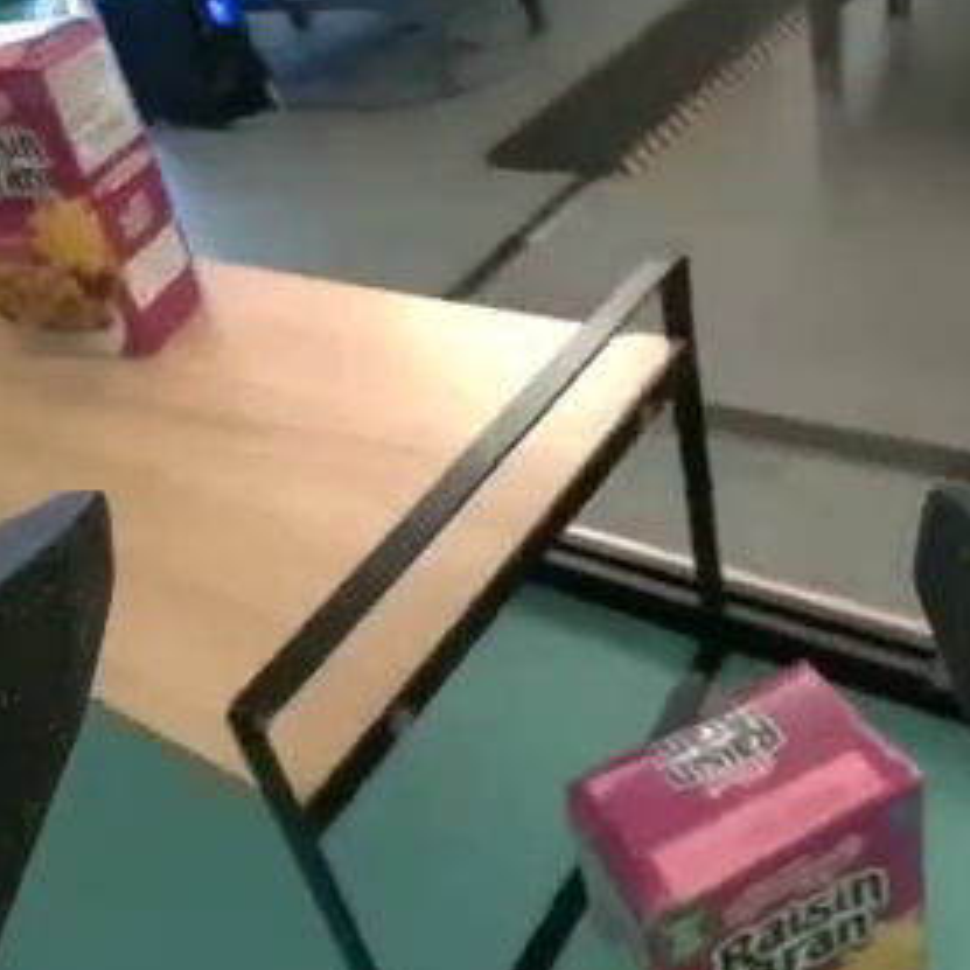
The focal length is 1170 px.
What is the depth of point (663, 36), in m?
3.335
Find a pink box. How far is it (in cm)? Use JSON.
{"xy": [758, 828], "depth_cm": 25.5}
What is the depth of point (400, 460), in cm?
36.5
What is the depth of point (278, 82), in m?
3.788
